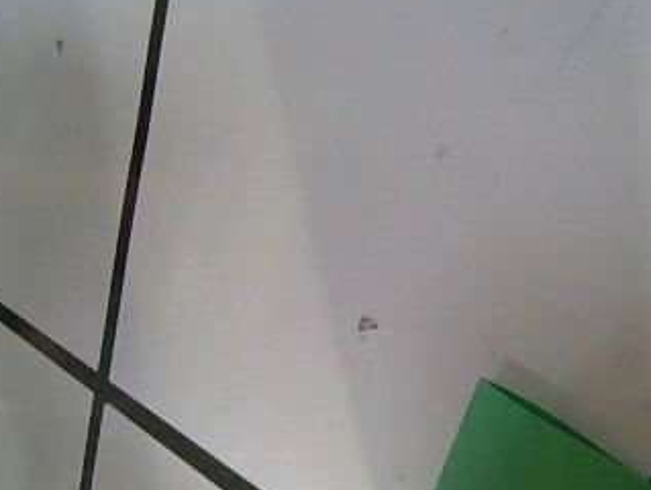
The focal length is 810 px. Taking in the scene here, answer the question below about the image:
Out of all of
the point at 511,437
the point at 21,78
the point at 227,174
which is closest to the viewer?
the point at 511,437

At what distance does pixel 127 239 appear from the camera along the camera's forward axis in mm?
142

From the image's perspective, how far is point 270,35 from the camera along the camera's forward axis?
11.8cm

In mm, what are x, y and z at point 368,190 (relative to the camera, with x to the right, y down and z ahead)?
(6, -7, 102)

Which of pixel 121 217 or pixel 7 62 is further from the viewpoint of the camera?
pixel 7 62

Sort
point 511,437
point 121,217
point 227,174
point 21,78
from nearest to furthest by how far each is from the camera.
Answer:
1. point 511,437
2. point 227,174
3. point 121,217
4. point 21,78

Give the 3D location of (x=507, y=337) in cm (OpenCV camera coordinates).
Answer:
(2.0, 1.0, 8.6)

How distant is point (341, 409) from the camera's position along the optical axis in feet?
0.339

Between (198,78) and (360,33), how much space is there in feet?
0.110

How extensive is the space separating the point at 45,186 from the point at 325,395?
8.5 centimetres

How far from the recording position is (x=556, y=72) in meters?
0.084

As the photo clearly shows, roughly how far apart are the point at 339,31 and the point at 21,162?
0.297 ft

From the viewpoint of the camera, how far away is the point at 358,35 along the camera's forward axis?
0.105 metres

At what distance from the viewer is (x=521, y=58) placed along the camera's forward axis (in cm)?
8.7

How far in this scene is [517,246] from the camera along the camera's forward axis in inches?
3.39

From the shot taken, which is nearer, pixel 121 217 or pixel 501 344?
pixel 501 344

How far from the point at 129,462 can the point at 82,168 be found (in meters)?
0.054

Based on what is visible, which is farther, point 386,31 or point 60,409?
point 60,409

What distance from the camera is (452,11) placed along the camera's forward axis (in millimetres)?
95

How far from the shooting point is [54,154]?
0.530 feet

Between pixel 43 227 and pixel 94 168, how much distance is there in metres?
0.021

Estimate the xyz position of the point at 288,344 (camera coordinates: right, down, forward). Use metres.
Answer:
(-0.005, 0.014, 0.111)
